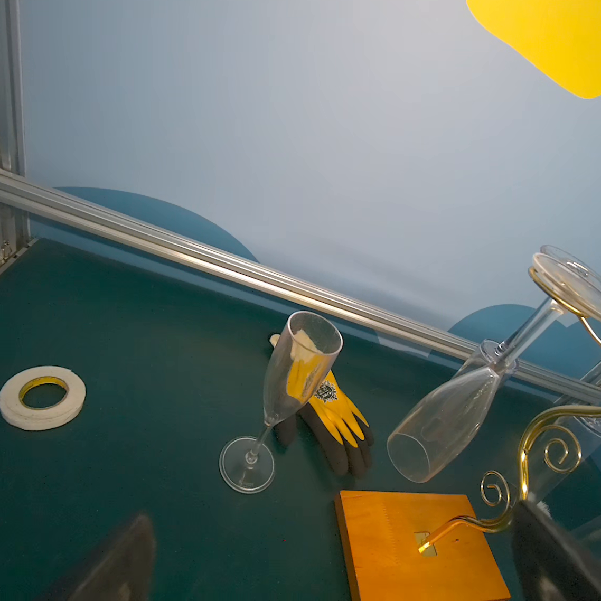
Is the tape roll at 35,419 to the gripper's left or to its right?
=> left
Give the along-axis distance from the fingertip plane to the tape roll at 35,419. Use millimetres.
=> 221
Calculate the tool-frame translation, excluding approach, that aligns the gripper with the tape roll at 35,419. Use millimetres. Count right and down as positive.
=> [-291, 154]
